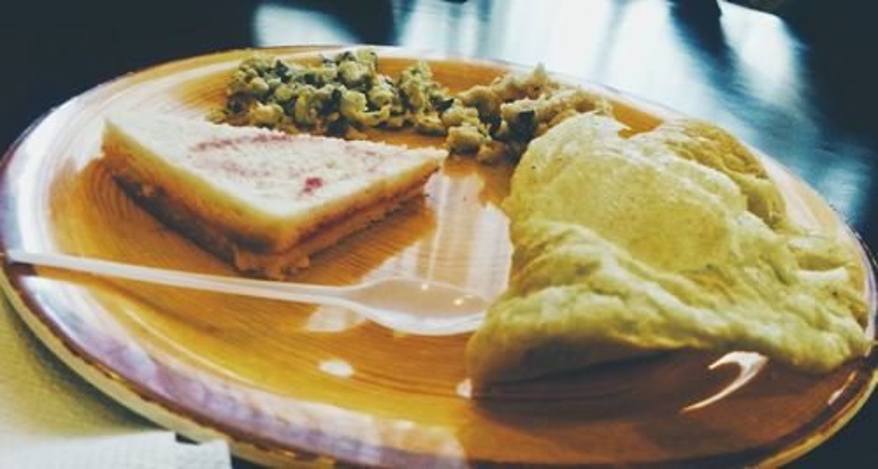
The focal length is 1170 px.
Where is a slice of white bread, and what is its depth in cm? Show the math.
Location: (260, 185)
Edge pixels: (102, 160), (415, 195)
Apparent size = sqrt((415 - 102)^2 + (195 - 160)^2) = 315 px
Actual size ≈ 12.0 cm
Distance from the camera = focal length * actual size / apparent size = 1170 * 12.0 / 315 = 44.6 cm
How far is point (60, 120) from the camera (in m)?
0.471
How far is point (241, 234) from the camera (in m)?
0.422
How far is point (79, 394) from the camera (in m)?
0.356
